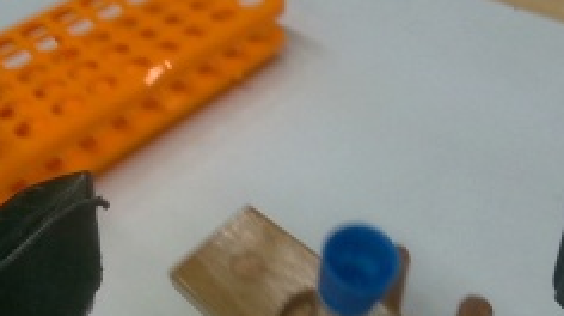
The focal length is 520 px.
Which side should I shove the orange rack near (44, 104) from, left or right, so it slides out of the frame across the more distant side edge?
left
In a vertically flipped version of this photo, is the orange rack near (44, 104) on the right or left?
left
